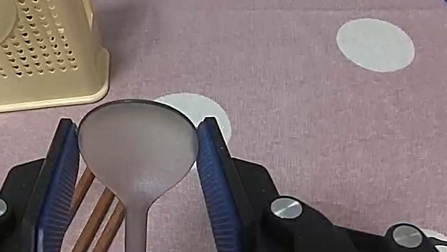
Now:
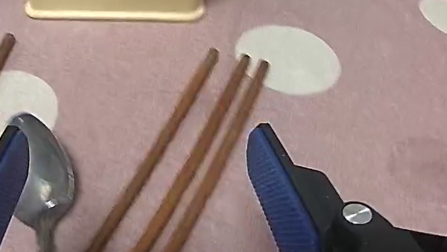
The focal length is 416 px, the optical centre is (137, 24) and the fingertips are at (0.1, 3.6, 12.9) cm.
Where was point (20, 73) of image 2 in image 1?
out of view
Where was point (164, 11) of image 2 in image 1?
[69, 97]
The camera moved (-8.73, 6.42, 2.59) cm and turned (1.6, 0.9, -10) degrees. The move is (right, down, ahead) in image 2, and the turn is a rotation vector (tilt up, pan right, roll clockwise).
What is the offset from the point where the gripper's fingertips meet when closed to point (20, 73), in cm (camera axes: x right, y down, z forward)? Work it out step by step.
Same point in image 1: out of view, so can't triangulate
Depth by eye ≈ 25.4 cm
Right of the camera ≈ -7.4 cm
Down from the camera ≈ 3.1 cm
Offset = (right, down, depth) - fingertips = (-7.4, 3.1, 25.4) - (0.1, 3.6, 12.9) = (-7.5, -0.5, 12.5) cm
Would the fingertips close on that exact spot? no
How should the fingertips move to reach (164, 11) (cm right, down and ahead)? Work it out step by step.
Same point in image 1: (69, 97)
Lens distortion: small
With the camera's turn undone = (69, 97) rotated by (-1.6, -0.9, 10) degrees = (49, 96)
Parallax in x = 49 - 164 = -115 px
Pixels from centre = 49 - 137 = -88 px
Depth = (focal length * move right - pixels from centre * move ahead) / parallax = (416 * (-8.73) - (-88) * 2.59) / (-115) = (-3631.68 - (-227.92)) / (-115) = -3403.76 / (-115) = 29.6 cm
Right of the camera = (x - centre x) * depth / focal length = (164 - 137) * 29.6 / 416 = 1.9 cm
Down from the camera = (y - centre y) * depth / focal length = (11 - 24) * 29.6 / 416 = -0.9 cm
Offset = (right, down, depth) - fingertips = (1.9, -0.9, 29.6) - (0.1, 3.6, 12.9) = (1.8, -4.5, 16.7) cm
Would the fingertips close on that exact spot? no
